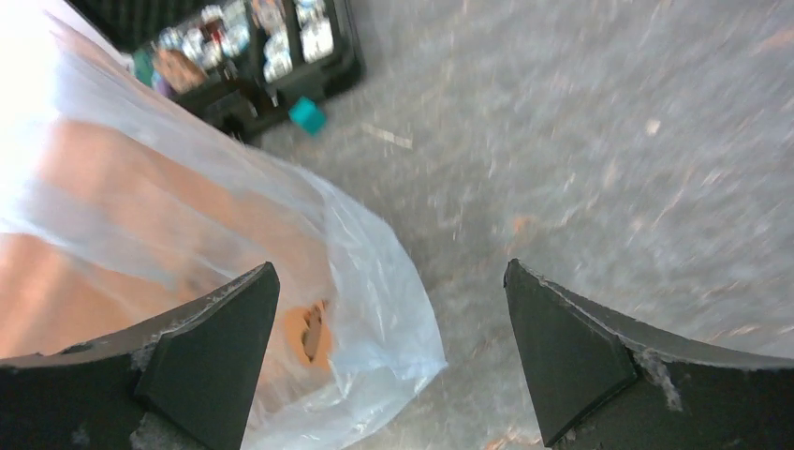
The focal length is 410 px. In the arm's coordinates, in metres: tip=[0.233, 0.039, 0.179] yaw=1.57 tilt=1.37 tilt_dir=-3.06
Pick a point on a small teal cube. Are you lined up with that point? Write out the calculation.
Small teal cube: pixel (307, 116)
Spot straight below the gripper: (480, 348)
Offset right in the image ~ -0.155 m
Offset up in the image ~ 0.245 m
Image right, in the arm's axes = (cos(yaw), sin(yaw)) = (cos(1.57), sin(1.57)) = (0.001, 1.000)
Image up, in the arm's axes = (-sin(yaw), cos(yaw)) = (-1.000, 0.001)
Move = offset right * image right + offset up * image up = -0.155 * (0.001, 1.000) + 0.245 * (-1.000, 0.001) = (-0.245, -0.155) m
Target = tip + move = (0.233, 0.039) + (-0.245, -0.155) = (-0.012, -0.116) m
Length of the move = sqrt((-0.245)**2 + (-0.155)**2) = 0.290 m
Lined up (within 0.02 m)? 0.290 >= 0.02, so no
